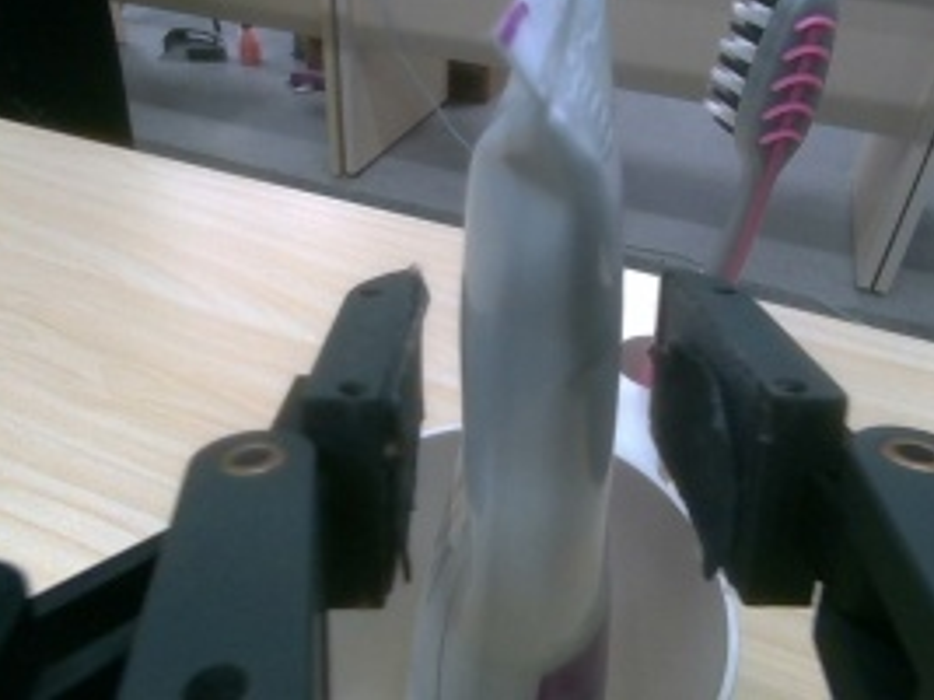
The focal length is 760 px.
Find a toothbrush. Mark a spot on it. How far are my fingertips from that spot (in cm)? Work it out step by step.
Where the fingertips would meet: at (531, 324), depth ~ 11.2 cm
Toothbrush: at (767, 78), depth ~ 11.8 cm
Forward = object depth - fingertip depth = 11.8 - 11.2 = 0.6 cm
Right of the fingertips ~ 3.7 cm
Down from the fingertips ~ -3.8 cm
Total distance = sqrt(forward**2 + right**2 + down**2) = sqrt(0.6**2 + 3.7**2 + (-3.8)**2) = 5.3 cm
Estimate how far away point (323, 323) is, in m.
0.33
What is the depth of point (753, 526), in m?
0.07
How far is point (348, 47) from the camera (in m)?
1.58
